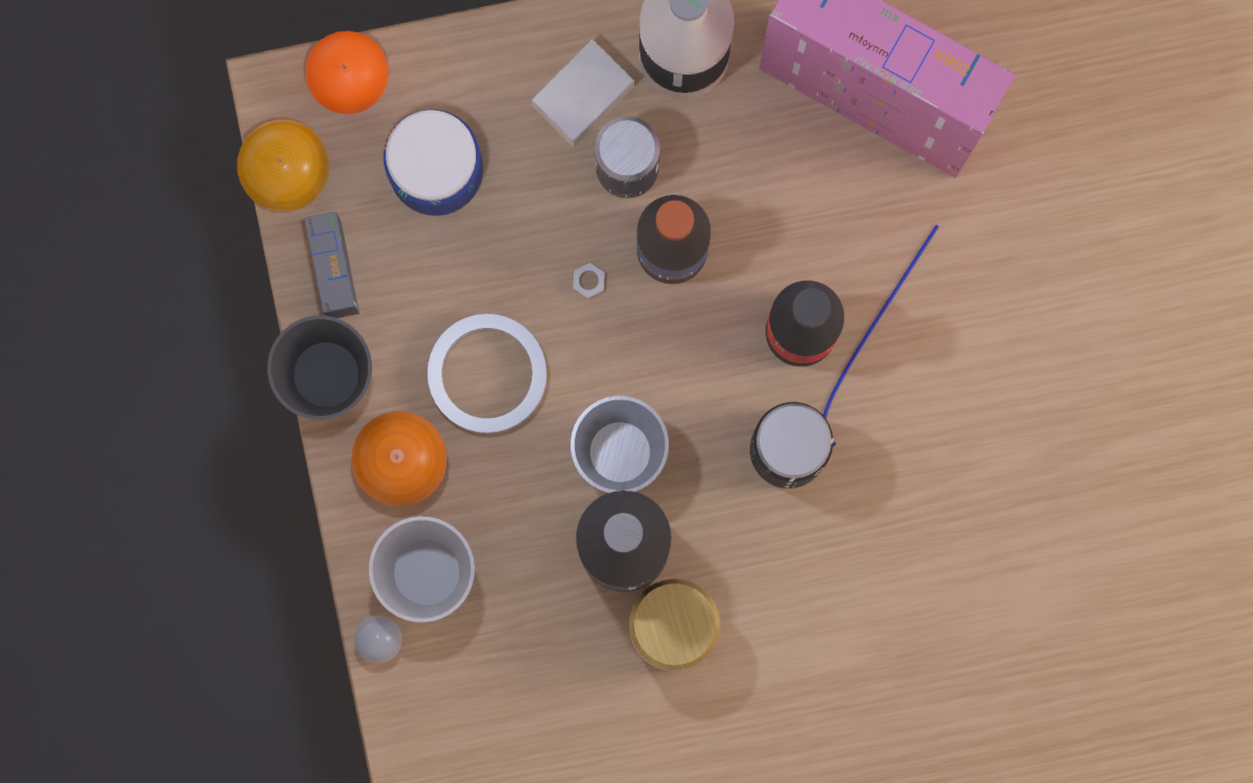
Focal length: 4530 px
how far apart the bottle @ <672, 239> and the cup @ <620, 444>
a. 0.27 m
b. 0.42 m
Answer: a
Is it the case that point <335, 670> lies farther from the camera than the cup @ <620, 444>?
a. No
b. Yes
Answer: b
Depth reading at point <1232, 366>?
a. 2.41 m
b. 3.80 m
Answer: b
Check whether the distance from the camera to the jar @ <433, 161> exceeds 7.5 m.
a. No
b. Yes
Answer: a
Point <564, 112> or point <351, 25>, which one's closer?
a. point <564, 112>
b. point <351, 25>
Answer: a
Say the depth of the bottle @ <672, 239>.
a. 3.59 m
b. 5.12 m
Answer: a
